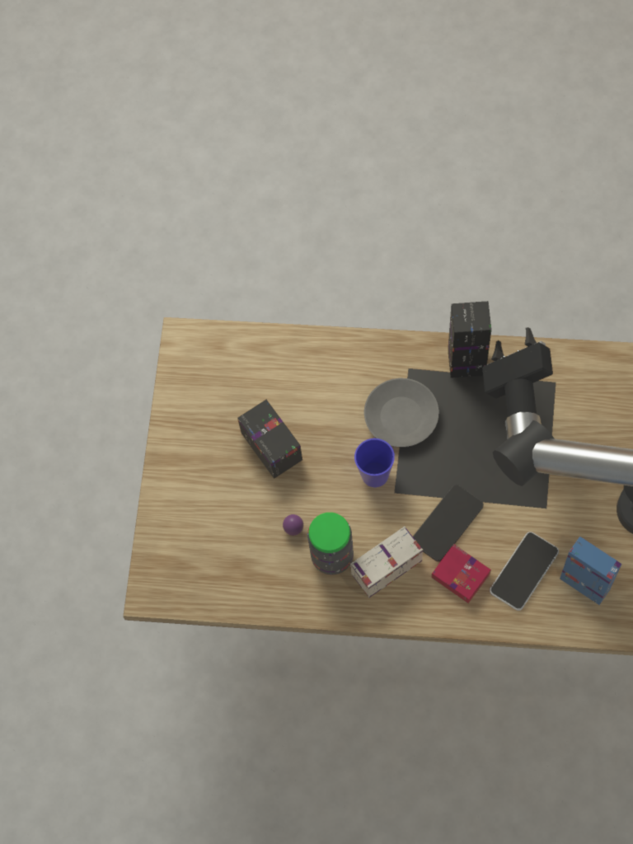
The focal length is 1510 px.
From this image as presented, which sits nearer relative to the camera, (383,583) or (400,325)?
(383,583)

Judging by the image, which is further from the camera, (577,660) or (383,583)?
(577,660)

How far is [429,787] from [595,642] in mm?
908

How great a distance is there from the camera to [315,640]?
3846 mm

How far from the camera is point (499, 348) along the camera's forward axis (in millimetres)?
3013

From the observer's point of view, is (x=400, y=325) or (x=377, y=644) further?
(x=400, y=325)

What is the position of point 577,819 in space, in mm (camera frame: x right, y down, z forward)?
(628, 957, 3645)

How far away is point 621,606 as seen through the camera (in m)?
2.98

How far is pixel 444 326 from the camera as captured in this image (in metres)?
4.17

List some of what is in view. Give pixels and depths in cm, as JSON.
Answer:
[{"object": "ball", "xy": [293, 524], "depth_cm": 303.5}, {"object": "box", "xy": [270, 438], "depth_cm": 306.1}]

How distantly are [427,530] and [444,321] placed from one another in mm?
1233

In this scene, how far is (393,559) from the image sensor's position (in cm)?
296.3

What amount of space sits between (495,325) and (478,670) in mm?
965

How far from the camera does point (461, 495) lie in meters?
3.08

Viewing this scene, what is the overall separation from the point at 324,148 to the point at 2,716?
1.84 meters

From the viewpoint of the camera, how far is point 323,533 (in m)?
2.91

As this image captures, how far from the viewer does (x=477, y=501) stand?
307.1 cm

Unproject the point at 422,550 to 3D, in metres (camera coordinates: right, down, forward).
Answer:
(0.208, 0.251, 2.968)
